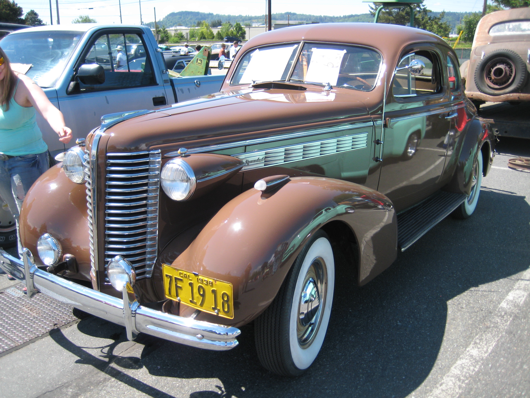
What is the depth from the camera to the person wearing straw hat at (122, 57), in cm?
511.7
